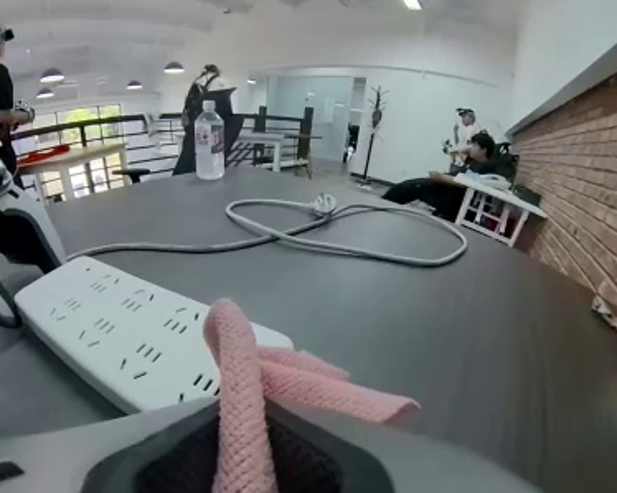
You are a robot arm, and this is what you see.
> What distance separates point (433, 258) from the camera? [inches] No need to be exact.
Maybe 15 inches.
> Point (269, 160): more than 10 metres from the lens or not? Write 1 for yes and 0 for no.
0
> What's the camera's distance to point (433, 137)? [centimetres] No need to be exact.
Somewhere near 442 centimetres.
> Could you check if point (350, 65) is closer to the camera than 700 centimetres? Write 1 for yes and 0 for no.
1
